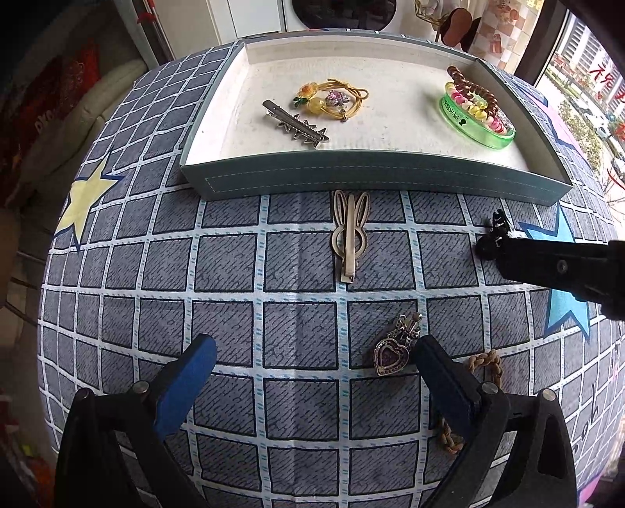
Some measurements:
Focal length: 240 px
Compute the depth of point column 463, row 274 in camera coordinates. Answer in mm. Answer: 122 mm
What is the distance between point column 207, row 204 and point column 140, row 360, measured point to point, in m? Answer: 0.111 m
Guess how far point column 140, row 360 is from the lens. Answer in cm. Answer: 11.4 cm
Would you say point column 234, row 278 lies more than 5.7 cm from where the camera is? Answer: yep
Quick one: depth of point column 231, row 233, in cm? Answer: 13.6 cm
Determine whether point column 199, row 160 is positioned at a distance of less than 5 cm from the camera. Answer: nope
